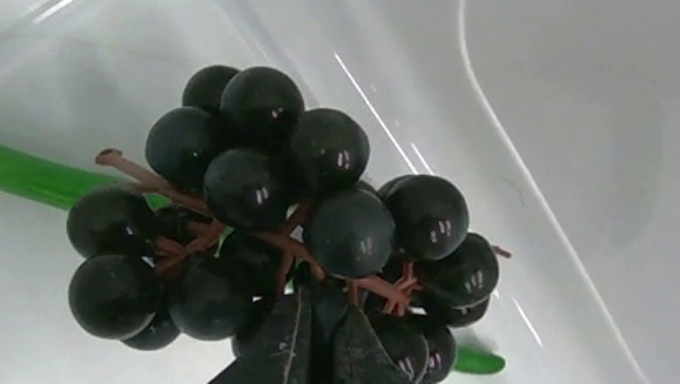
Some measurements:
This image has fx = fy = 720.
depth to point (25,142) (millimeters): 208
nearest pick (point (356,326), point (434,80)): point (356,326)
depth at point (326,29) (millimeters): 234
